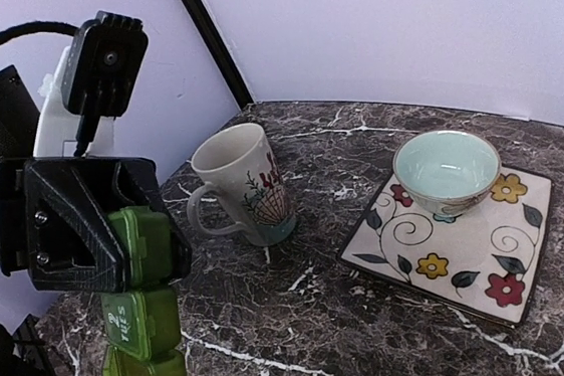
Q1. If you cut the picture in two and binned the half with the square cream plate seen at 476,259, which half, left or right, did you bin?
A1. Right

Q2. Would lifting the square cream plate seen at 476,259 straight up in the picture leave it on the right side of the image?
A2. Yes

